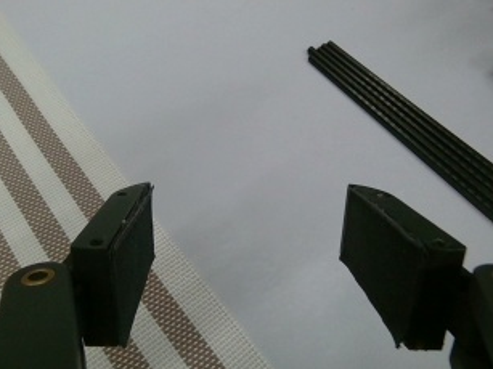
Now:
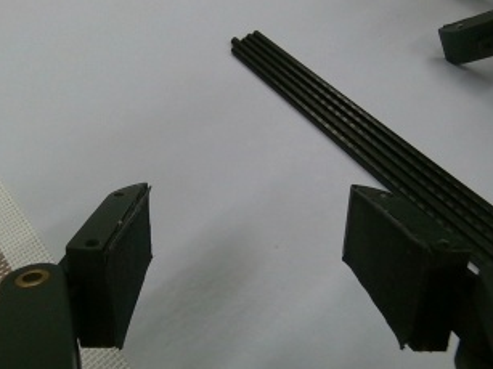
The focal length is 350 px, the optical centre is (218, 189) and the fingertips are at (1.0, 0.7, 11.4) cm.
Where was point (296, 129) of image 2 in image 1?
[364, 127]
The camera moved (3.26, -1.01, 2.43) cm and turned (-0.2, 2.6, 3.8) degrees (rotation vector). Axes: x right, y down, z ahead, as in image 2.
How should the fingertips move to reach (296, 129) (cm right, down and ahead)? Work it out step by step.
Match in image 1: (364, 127)
Lens distortion: small
Corrected for the turn = (364, 127) rotated by (0.2, -2.6, -3.8) degrees = (341, 118)
Parallax in x = 341 - 296 = 45 px
Pixels from centre = 341 - 218 = 123 px
Depth = (focal length * move right - pixels from centre * move ahead) / parallax = (350 * 3.26 - 123 * 2.43) / 45 = (1141 - 298.89) / 45 = 842.11 / 45 = 18.7 cm
Right of the camera = (x - centre x) * depth / focal length = (296 - 218) * 18.7 / 350 = 4.2 cm
Down from the camera = (y - centre y) * depth / focal length = (129 - 189) * 18.7 / 350 = -3.2 cm
Offset = (right, down, depth) - fingertips = (4.2, -3.2, 18.7) - (1.0, 0.7, 11.4) = (3.2, -3.9, 7.3) cm
Between the fingers? no
